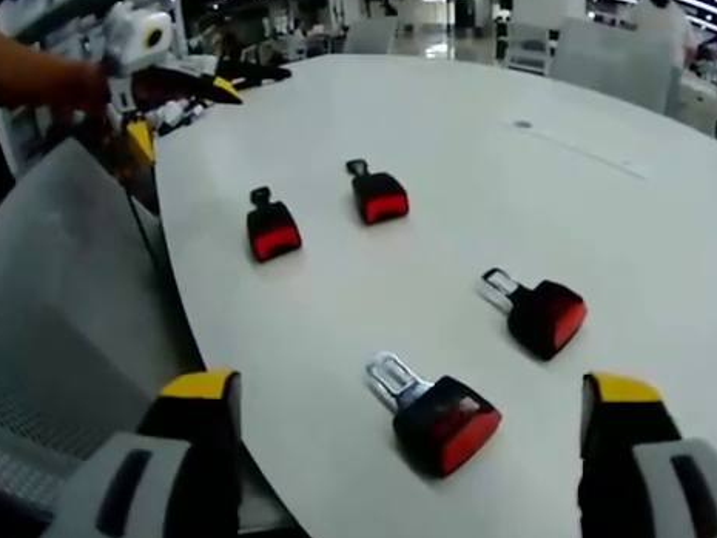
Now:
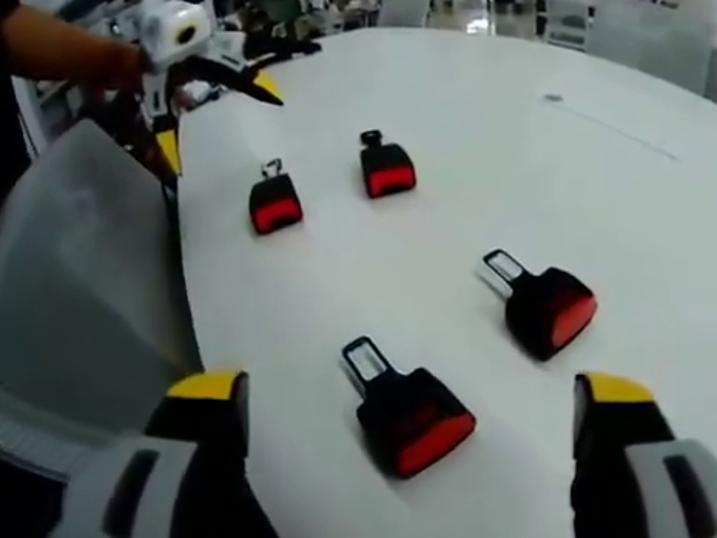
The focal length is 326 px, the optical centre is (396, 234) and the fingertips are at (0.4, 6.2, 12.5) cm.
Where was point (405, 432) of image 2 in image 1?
[443, 433]
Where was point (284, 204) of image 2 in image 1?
[283, 232]
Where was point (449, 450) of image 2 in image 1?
[479, 447]
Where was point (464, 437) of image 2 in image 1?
[492, 433]
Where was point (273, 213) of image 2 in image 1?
[273, 241]
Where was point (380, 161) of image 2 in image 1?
[373, 189]
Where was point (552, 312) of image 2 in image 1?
[552, 319]
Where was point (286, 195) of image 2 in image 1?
[284, 222]
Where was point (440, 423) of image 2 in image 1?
[471, 421]
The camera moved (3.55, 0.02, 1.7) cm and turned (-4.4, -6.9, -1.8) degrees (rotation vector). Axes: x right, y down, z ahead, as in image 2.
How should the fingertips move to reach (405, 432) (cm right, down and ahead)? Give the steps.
Same point in image 1: (443, 433)
Lens distortion: too large to triangulate
Estimated depth ≈ 13.4 cm
Right of the camera ≈ 0.4 cm
Down from the camera ≈ 9.4 cm
From the fingertips = (right, down, depth) - fingertips = (0.4, 9.4, 13.4) - (0.4, 6.2, 12.5) = (0.0, 3.2, 0.9) cm
Would the fingertips close on that exact spot? no
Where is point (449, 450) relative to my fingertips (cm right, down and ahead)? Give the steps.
Same point in image 1: (479, 447)
Lens distortion: too large to triangulate
Estimated depth ≈ 14.0 cm
Right of the camera ≈ 2.7 cm
Down from the camera ≈ 11.2 cm
From the fingertips = (right, down, depth) - fingertips = (2.7, 11.2, 14.0) - (0.4, 6.2, 12.5) = (2.3, 5.0, 1.5) cm
Would the fingertips close on that exact spot? no
